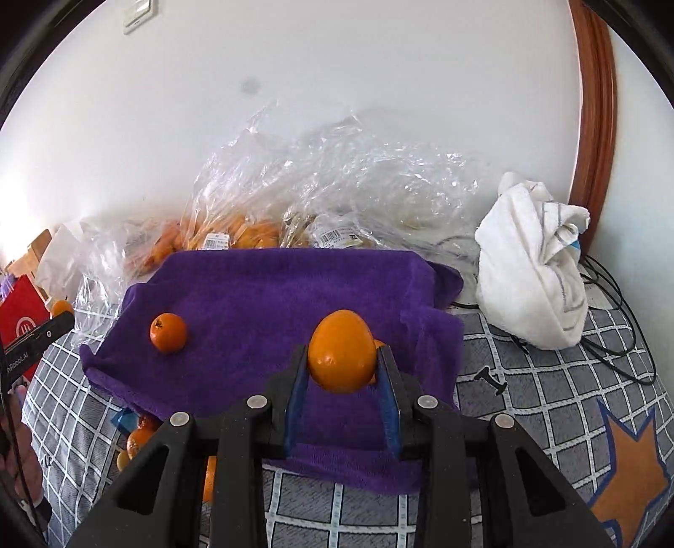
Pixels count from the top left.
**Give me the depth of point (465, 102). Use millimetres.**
285 mm

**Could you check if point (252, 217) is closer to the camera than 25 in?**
yes

